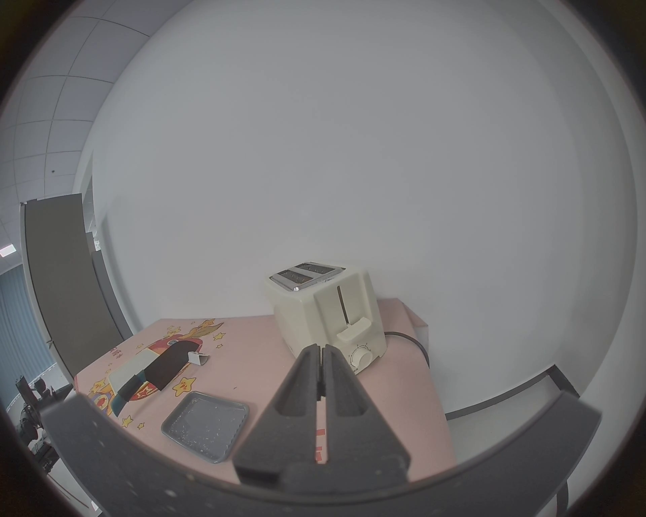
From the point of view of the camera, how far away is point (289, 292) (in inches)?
8.89

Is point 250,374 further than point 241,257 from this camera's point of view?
No

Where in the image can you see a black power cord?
[408, 338]

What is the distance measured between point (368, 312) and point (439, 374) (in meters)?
0.498

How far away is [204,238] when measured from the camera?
507mm

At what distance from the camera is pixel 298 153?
15.44 inches

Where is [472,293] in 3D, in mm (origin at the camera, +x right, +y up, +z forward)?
(409, -98, 380)

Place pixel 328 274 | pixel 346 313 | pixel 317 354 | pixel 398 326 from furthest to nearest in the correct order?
pixel 398 326
pixel 328 274
pixel 346 313
pixel 317 354

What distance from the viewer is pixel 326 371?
0.068 m

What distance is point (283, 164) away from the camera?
0.406 m

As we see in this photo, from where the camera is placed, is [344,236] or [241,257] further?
[241,257]

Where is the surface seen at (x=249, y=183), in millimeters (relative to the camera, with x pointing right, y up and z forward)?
(-199, 202, 435)

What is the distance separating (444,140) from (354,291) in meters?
0.418

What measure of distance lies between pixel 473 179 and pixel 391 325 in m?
0.404

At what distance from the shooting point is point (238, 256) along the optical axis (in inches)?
19.35

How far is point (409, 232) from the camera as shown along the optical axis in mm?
395

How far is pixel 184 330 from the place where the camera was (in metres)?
0.520

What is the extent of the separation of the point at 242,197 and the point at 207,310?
1.486 ft
